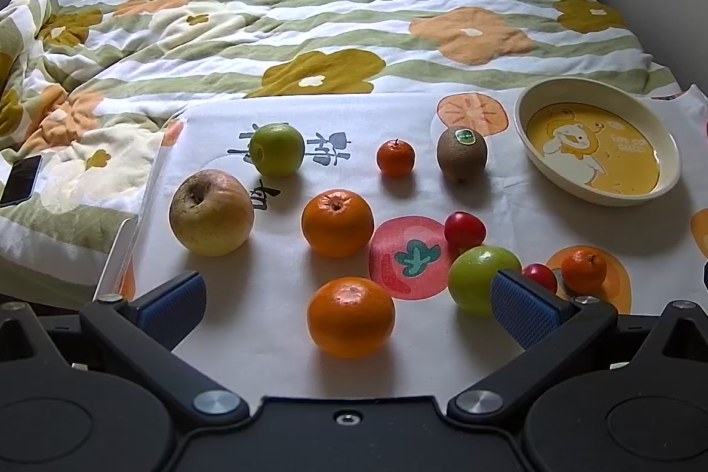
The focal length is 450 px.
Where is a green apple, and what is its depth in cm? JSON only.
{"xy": [473, 269], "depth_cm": 30.5}
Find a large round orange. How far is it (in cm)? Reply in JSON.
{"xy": [350, 315], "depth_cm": 28.1}
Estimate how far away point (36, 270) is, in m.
0.630
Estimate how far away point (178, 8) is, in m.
1.140
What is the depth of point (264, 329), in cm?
32.4
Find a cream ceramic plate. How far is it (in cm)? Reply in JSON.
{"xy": [586, 134], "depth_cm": 45.2}
